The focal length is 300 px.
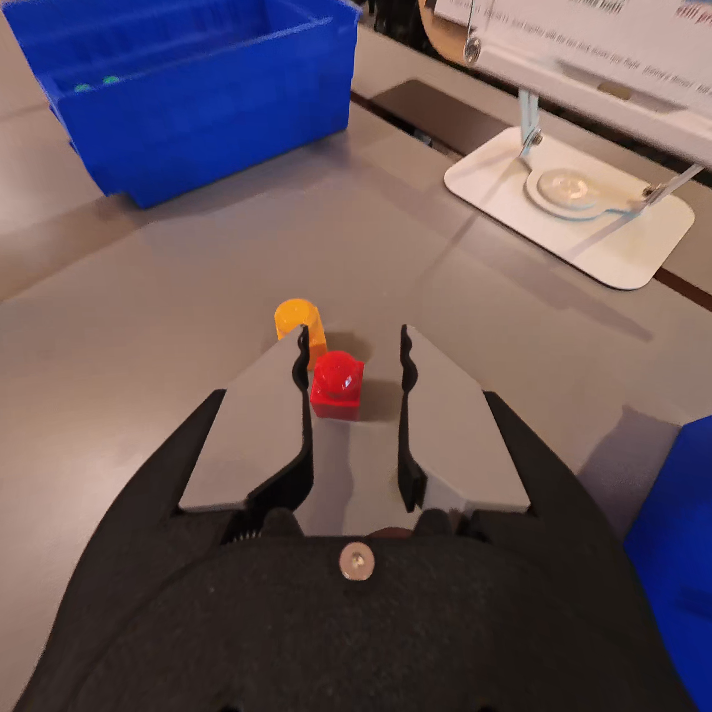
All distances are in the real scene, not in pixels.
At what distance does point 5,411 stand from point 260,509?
0.281 meters

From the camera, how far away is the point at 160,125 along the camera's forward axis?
26.2cm

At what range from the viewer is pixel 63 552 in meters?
0.180

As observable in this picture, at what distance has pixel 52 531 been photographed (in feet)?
0.606

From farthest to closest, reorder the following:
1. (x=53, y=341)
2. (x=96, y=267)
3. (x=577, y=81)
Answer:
(x=96, y=267) → (x=53, y=341) → (x=577, y=81)

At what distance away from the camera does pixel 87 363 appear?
235 millimetres

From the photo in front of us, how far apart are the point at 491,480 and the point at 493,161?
0.400m

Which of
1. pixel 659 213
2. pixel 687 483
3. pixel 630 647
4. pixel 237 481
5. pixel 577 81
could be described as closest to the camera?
pixel 630 647

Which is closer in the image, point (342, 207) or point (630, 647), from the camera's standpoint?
point (630, 647)

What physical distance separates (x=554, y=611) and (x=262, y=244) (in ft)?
1.027

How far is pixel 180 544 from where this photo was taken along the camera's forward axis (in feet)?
0.181

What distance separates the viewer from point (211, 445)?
74 millimetres

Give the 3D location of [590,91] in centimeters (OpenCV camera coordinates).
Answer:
(14.3, -16.1, 18.2)

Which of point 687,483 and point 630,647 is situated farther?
point 687,483

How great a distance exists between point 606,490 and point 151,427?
0.315 meters

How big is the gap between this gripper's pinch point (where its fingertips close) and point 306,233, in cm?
19.0

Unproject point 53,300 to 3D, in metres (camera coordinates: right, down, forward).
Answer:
(-0.264, -0.049, 0.261)

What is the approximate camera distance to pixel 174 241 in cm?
29.4

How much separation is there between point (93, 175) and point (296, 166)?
0.628ft

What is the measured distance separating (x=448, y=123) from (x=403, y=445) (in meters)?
0.462

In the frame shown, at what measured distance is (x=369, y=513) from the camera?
191 millimetres

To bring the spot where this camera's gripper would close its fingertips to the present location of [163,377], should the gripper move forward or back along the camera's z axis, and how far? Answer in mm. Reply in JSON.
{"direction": "forward", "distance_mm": 78}

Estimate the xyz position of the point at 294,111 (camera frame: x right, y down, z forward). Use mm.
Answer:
(-67, -265, 323)

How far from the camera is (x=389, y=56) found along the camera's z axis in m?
0.469

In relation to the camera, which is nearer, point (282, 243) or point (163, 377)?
point (163, 377)

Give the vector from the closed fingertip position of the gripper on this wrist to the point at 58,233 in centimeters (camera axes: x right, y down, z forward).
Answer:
(-29.5, -10.7, 14.4)

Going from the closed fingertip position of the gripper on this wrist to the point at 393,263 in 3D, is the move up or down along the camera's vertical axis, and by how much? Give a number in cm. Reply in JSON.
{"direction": "up", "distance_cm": 7.3}
